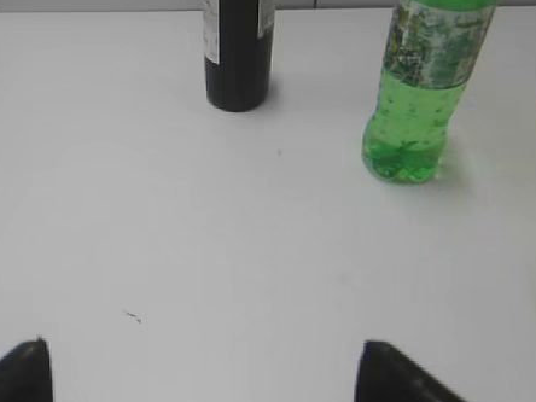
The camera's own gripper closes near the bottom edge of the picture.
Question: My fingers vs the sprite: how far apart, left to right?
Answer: right: 14 centimeters

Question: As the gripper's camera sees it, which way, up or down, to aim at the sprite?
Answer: up

